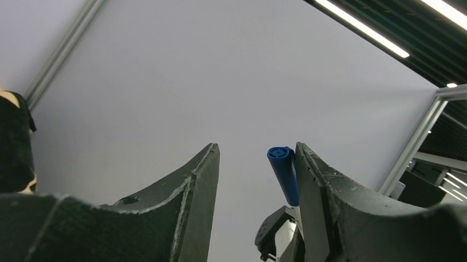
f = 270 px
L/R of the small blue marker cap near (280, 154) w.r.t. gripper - right
